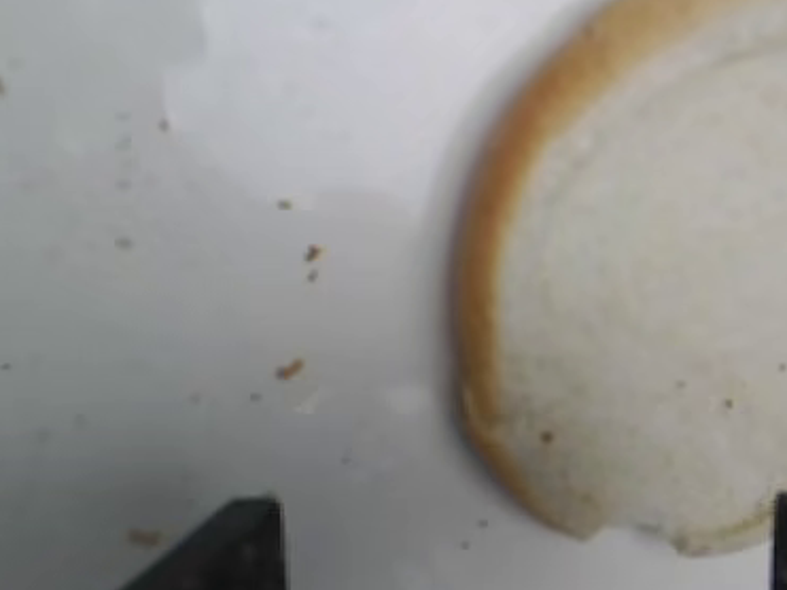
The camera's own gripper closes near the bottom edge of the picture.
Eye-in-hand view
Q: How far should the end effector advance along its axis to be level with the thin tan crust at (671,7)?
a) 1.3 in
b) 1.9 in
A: b
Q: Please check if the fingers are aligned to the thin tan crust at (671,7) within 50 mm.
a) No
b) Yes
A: a
